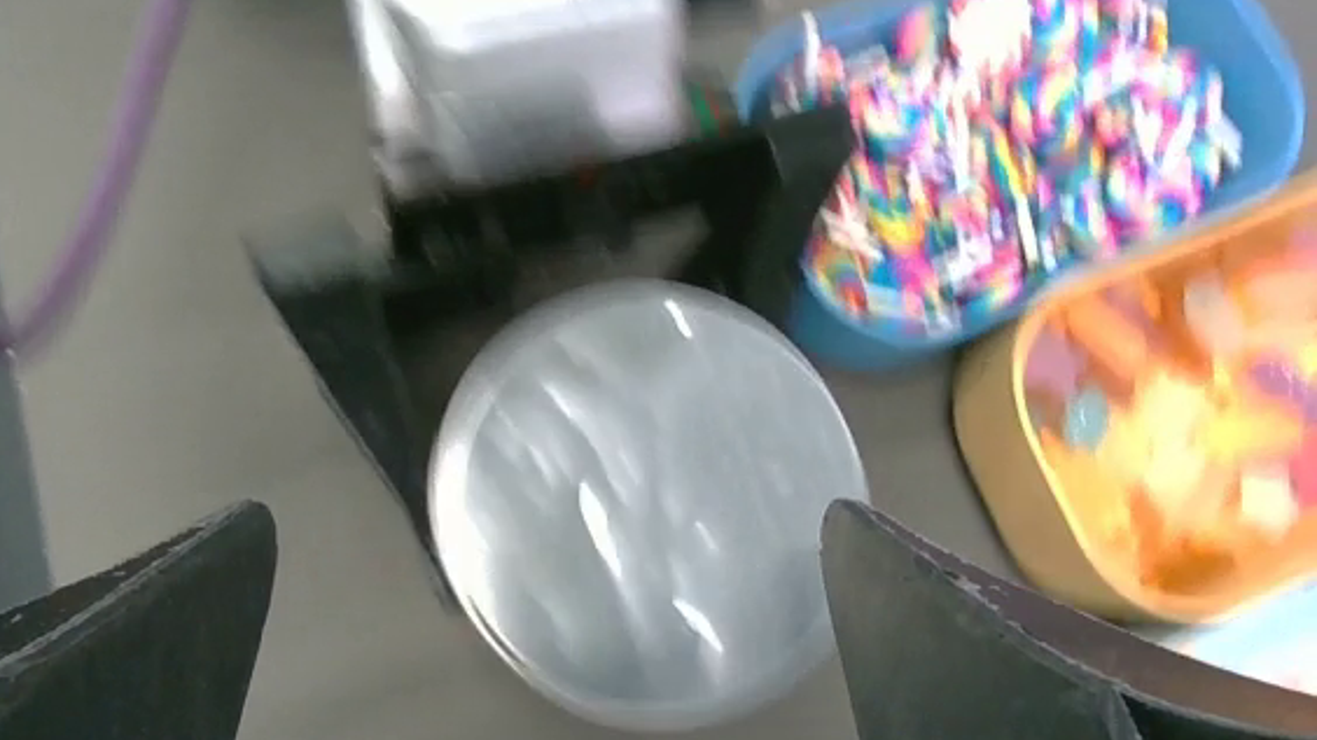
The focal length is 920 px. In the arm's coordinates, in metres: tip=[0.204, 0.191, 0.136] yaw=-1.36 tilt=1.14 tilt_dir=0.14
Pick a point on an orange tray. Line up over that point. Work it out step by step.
Orange tray: at (1138, 423)
Where the gripper would land: (528, 548)
Error right in the image ≈ 0.204 m
Error up in the image ≈ 0.051 m
Image right, in the arm's axes = (cos(yaw), sin(yaw)) = (cos(-1.36), sin(-1.36)) = (0.209, -0.978)
Image up, in the arm's axes = (-sin(yaw), cos(yaw)) = (0.978, 0.209)
Move = error right × image right + error up × image up = 0.204 × (0.209, -0.978) + 0.051 × (0.978, 0.209) = (0.093, -0.189) m
New position = tip + move = (0.204, 0.191) + (0.093, -0.189) = (0.297, 0.002) m
Distance to move = √(0.093² + (-0.189)²) = 0.211 m
Lined up before the move (within 0.02 m)? 0.211 ≥ 0.02, so no
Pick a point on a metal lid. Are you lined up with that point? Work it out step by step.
Metal lid: at (645, 456)
Where the gripper would land: (528, 548)
Error right in the image ≈ 0.023 m
Error up in the image ≈ 0.019 m
Image right, in the arm's axes = (cos(yaw), sin(yaw)) = (cos(-1.36), sin(-1.36)) = (0.209, -0.978)
Image up, in the arm's axes = (-sin(yaw), cos(yaw)) = (0.978, 0.209)
Move = error right × image right + error up × image up = 0.023 × (0.209, -0.978) + 0.019 × (0.978, 0.209) = (0.023, -0.019) m
New position = tip + move = (0.204, 0.191) + (0.023, -0.019) = (0.227, 0.172) m
Distance to move = √(0.023² + (-0.019)²) = 0.030 m
Lined up (within 0.02 m)? 0.030 ≥ 0.02, so no
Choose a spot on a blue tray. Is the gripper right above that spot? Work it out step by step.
Blue tray: at (1220, 19)
Where the gripper would land: (528, 548)
Error right in the image ≈ 0.232 m
Error up in the image ≈ 0.182 m
Image right, in the arm's axes = (cos(yaw), sin(yaw)) = (cos(-1.36), sin(-1.36)) = (0.209, -0.978)
Image up, in the arm's axes = (-sin(yaw), cos(yaw)) = (0.978, 0.209)
Move = error right × image right + error up × image up = 0.232 × (0.209, -0.978) + 0.182 × (0.978, 0.209) = (0.226, -0.189) m
New position = tip + move = (0.204, 0.191) + (0.226, -0.189) = (0.430, 0.002) m
Distance to move = √(0.226² + (-0.189)²) = 0.295 m
Lined up (within 0.02 m)? 0.295 ≥ 0.02, so no
